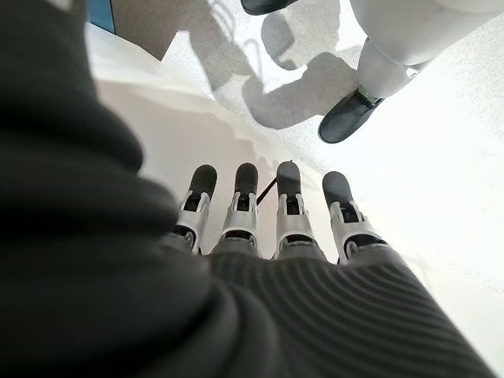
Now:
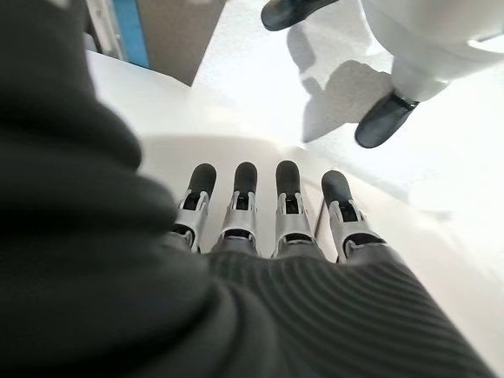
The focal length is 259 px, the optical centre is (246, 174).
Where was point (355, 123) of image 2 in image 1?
[320, 118]
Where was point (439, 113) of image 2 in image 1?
[397, 117]
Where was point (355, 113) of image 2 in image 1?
[321, 108]
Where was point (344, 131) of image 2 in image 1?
[309, 125]
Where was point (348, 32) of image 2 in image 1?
[324, 28]
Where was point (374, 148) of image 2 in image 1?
[335, 144]
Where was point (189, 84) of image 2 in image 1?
[160, 58]
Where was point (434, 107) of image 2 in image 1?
[392, 108]
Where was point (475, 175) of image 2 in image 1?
[422, 179]
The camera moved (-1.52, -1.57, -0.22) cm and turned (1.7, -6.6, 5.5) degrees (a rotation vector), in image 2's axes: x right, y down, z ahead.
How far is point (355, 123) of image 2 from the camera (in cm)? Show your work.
Match in image 1: (320, 118)
Lens distortion: small
With the camera's turn undone = (320, 118) rotated by (-1.7, 6.6, -5.5) degrees = (347, 115)
Disparity in x = 347 - 355 = -8 px, too small to triangulate
Depth ≈ 53.9 cm
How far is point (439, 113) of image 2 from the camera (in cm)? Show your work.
Match in image 1: (397, 117)
Lens distortion: small
With the camera's turn undone = (397, 117) rotated by (-1.7, 6.6, -5.5) degrees = (432, 104)
Disparity in y = 104 - 113 = -9 px, too small to triangulate
Depth ≈ 48.9 cm
